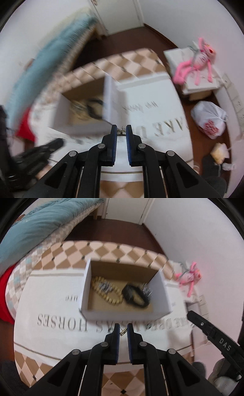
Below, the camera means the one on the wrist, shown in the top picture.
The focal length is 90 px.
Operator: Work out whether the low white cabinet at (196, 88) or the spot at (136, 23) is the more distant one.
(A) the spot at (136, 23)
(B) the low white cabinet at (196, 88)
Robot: A
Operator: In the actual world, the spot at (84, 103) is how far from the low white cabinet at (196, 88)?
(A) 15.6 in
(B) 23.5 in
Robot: B
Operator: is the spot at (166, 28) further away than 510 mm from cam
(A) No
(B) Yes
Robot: B
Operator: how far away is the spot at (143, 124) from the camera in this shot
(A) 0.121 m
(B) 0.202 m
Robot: B
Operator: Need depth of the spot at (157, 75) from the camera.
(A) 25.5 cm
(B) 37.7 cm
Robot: A
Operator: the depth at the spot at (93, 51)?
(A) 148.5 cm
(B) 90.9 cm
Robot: A
